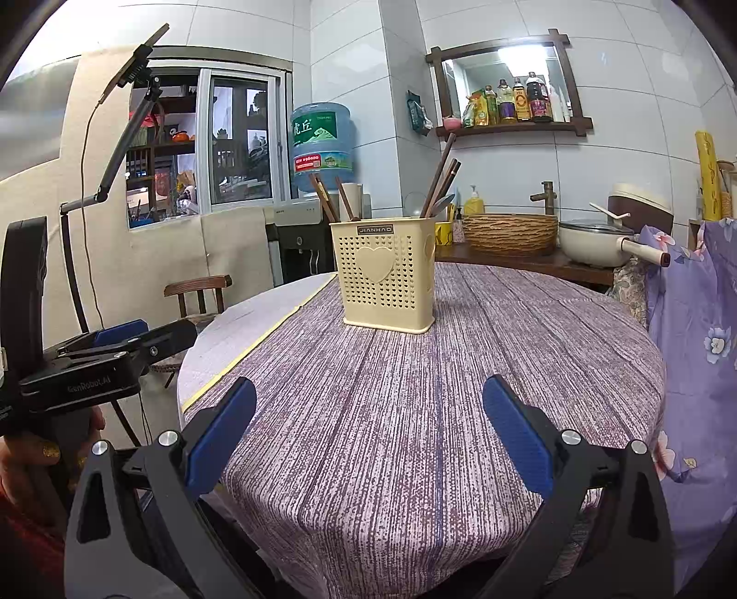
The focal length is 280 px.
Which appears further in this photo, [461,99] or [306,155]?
[461,99]

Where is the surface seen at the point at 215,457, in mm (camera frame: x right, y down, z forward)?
(-49, 51, 70)

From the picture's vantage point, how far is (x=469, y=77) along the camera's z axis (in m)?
1.047

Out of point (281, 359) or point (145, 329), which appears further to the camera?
point (281, 359)

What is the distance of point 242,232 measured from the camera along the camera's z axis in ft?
3.592

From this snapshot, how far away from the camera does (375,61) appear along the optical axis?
36.62 inches

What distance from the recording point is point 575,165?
35.21 inches

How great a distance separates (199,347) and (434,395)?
350mm

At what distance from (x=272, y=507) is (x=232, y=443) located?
10.3 centimetres

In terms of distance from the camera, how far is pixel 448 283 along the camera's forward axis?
24.06 inches

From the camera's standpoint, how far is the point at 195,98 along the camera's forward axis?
885 millimetres

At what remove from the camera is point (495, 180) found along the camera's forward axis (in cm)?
116.9

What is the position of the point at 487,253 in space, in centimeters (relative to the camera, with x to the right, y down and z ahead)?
(41.5, -15.5, 92.9)

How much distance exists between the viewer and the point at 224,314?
0.517 metres

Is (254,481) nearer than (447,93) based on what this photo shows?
Yes

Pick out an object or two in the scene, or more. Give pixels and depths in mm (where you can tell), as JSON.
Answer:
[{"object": "floral cloth", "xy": [691, 332]}, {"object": "woven basket", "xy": [509, 233], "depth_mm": 827}]

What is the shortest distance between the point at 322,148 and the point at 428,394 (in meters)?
1.035

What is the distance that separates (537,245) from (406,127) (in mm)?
722
